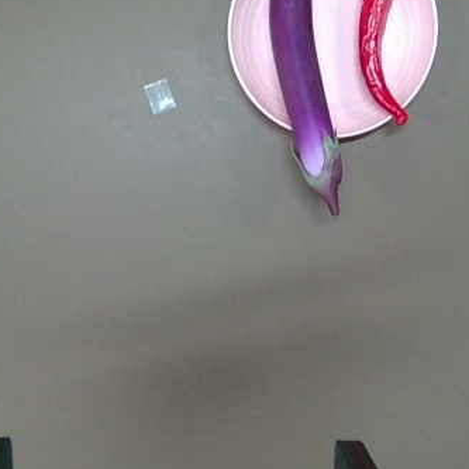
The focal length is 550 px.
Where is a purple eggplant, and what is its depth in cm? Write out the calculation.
Position in the image: (316, 149)
Edges: (281, 86), (321, 79)
Size in pixels = √((321 - 281)² + (86 - 79)²) = 41 px
Physical size ≈ 3.6 cm
Depth = focal length × physical size / size in pixels = 550 × 3.6 / 41 = 48.3 cm
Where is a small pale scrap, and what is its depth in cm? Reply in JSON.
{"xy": [159, 96], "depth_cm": 54.7}
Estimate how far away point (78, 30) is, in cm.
54.2
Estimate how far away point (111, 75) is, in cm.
54.6
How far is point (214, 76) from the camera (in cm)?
54.4
